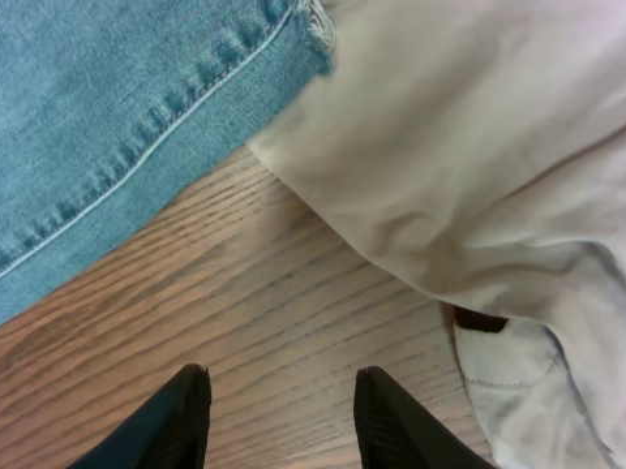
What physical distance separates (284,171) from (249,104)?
0.098 ft

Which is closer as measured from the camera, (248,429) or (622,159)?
(622,159)

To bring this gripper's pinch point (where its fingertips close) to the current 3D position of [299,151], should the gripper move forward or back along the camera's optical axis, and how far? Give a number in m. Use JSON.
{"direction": "forward", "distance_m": 0.075}

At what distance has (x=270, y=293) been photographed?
19.3 centimetres

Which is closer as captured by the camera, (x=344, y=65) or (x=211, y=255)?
(x=344, y=65)

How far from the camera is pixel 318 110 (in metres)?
0.162

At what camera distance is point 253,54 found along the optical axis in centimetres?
15.8

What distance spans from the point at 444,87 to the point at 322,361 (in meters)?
0.130

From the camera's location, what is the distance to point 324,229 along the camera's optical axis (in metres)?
0.183

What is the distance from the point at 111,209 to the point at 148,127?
0.137 feet

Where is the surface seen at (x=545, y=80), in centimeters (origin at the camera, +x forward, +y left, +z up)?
(14.7, -7.7, 5.2)

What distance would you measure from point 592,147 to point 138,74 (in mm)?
166

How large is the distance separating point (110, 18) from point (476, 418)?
0.781ft

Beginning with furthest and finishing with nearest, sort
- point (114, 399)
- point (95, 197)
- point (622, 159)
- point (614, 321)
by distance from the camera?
point (114, 399) → point (95, 197) → point (614, 321) → point (622, 159)

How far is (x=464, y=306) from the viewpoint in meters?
0.163

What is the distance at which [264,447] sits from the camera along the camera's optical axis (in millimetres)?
221

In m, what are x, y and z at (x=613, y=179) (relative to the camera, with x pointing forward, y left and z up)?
(0.134, -0.090, 0.017)

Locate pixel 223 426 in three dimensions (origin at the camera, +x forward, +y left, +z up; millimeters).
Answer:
(218, 47, -101)

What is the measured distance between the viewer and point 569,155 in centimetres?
14.7

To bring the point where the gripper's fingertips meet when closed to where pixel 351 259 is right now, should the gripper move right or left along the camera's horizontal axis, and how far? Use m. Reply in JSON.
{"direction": "right", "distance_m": 0.024}

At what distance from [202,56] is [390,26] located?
71mm

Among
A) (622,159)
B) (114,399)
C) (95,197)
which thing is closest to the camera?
(622,159)

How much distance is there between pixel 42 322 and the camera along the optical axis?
0.205 m

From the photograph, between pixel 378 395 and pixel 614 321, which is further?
pixel 614 321

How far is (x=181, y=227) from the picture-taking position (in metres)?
0.186

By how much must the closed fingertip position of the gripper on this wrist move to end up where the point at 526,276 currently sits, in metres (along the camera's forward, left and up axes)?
(0.058, -0.081, 0.020)

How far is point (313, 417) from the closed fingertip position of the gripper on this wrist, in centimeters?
13.2
